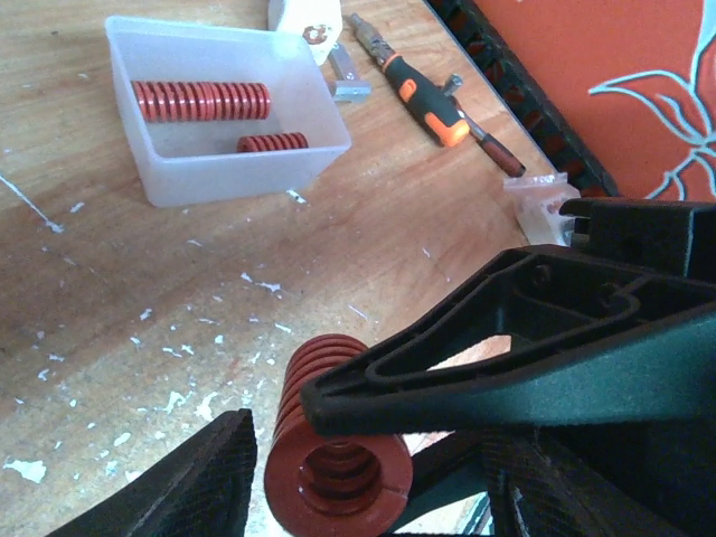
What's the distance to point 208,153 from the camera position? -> 34.7 cm
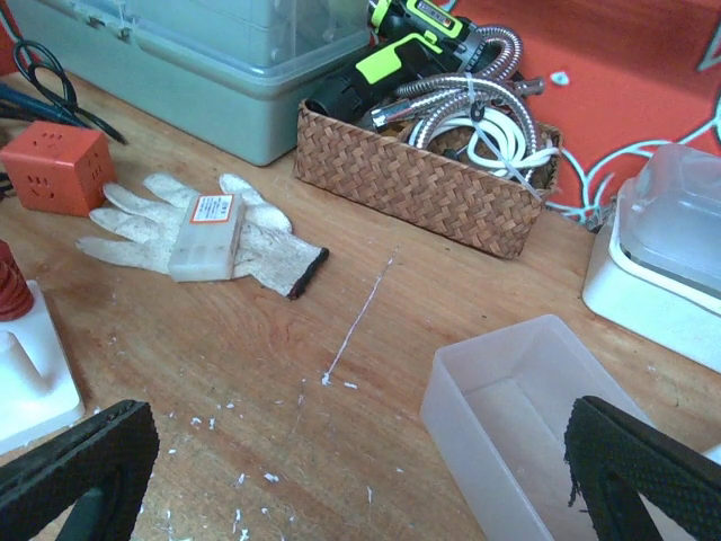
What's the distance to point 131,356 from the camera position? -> 31.1 cm
